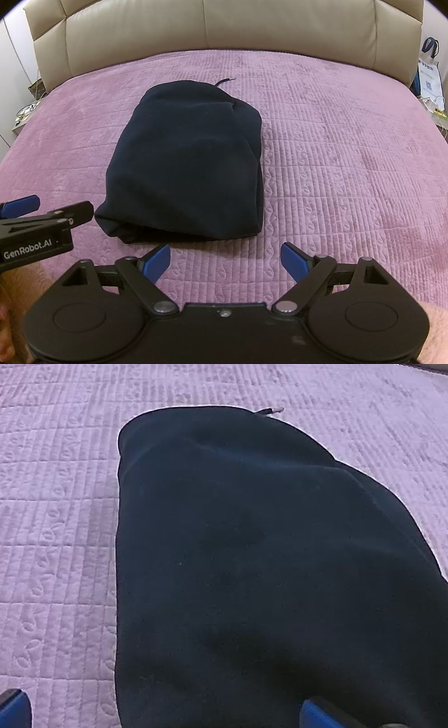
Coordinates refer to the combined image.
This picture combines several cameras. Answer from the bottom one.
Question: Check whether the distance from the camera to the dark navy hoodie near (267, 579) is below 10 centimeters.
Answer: no

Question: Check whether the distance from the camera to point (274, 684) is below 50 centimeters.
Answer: yes

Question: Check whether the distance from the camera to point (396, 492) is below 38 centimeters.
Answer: no

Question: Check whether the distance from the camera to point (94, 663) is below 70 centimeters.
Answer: yes

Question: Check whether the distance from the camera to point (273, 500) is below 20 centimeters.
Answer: no

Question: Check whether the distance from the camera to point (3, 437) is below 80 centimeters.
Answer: yes

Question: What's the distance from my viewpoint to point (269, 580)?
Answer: about 27.6 centimeters

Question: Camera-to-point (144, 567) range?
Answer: about 28.9 centimeters

